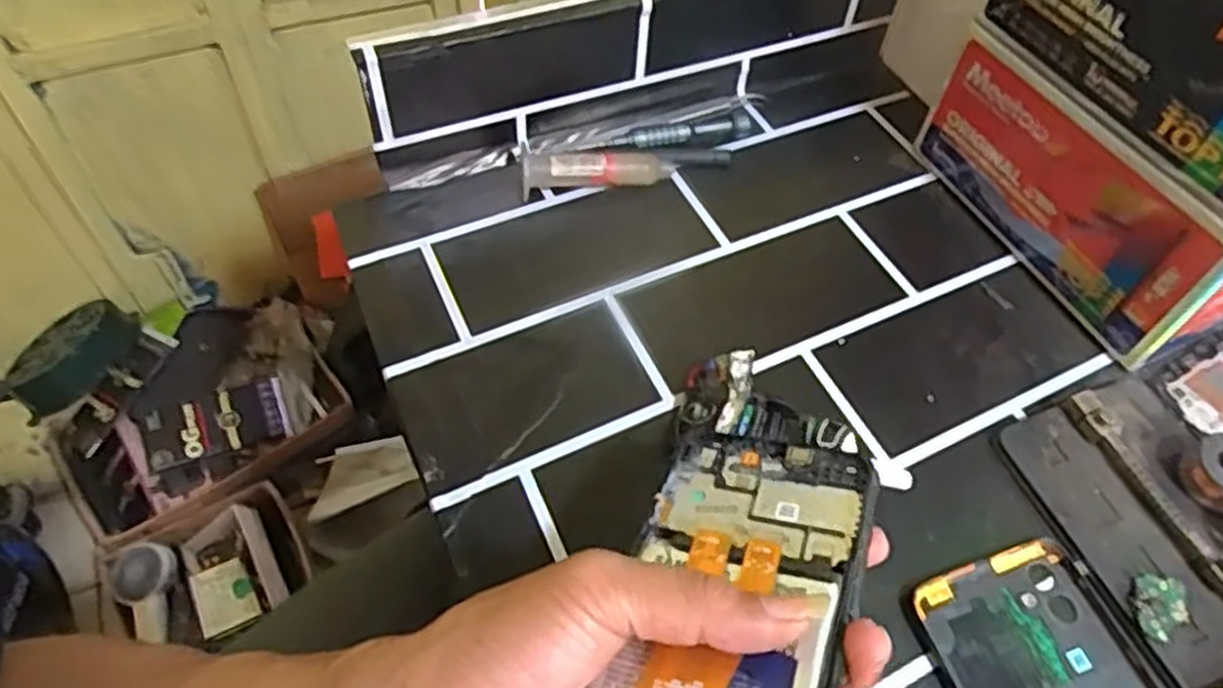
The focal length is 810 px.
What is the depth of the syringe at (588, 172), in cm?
46.5
